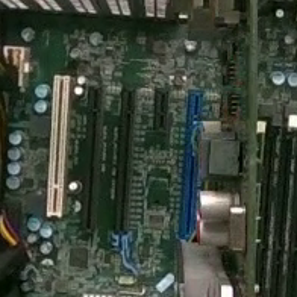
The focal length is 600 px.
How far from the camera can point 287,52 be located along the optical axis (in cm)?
36.8

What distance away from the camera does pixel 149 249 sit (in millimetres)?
375

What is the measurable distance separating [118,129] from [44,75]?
2.23 inches

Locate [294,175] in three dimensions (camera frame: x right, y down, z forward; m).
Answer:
(0.092, 0.017, 0.370)

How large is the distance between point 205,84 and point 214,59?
16 millimetres

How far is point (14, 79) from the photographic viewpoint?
1.042ft

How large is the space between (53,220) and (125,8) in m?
0.14

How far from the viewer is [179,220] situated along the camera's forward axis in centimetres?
37.1

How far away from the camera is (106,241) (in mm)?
375

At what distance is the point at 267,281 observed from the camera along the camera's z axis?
0.37m

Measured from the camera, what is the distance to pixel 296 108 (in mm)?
366

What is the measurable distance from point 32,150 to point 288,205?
16.3 centimetres

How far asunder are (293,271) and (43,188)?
0.540ft

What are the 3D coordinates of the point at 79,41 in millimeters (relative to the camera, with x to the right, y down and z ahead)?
(-42, -66, 370)

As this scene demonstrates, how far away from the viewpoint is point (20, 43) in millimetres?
371

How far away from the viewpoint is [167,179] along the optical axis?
0.37m

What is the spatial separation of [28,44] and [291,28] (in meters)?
0.16

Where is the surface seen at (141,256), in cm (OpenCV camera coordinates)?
(-0.4, 6.8, 37.5)
